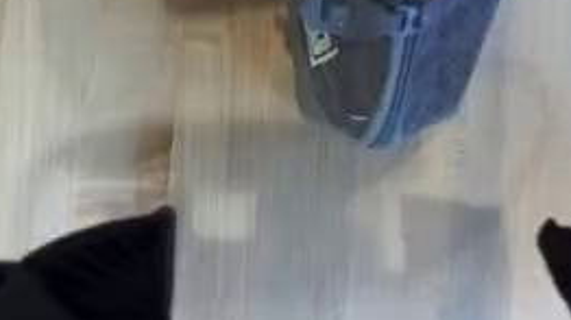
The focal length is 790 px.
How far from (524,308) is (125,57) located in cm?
23.0

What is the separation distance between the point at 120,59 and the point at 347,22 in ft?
0.403

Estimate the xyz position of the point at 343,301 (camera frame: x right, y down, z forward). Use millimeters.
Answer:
(28, 70, 396)

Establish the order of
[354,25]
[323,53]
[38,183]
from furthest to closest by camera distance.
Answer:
[38,183] → [323,53] → [354,25]

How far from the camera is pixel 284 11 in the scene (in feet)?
1.307

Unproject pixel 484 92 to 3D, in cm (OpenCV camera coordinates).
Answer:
(9.5, -3.2, 40.1)

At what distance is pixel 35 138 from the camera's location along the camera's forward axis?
392 mm

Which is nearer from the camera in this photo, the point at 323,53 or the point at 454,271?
the point at 323,53

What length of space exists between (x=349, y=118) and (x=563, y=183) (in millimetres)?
118

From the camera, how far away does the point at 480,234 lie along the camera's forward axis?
400 mm

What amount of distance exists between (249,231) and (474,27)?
0.141 metres

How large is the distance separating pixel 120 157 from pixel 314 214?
3.98 inches

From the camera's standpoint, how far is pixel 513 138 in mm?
401

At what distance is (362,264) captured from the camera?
397 millimetres

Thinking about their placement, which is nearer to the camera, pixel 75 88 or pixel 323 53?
pixel 323 53

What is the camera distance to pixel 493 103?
40.2 centimetres

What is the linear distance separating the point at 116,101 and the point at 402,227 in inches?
6.09

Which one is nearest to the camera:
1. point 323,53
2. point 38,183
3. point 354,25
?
point 354,25

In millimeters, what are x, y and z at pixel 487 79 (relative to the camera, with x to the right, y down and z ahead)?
(96, -39, 402)

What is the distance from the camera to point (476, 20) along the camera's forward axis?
35.2 centimetres

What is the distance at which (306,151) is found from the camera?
0.398 metres

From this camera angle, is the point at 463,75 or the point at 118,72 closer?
the point at 463,75

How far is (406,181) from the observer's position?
15.72 inches
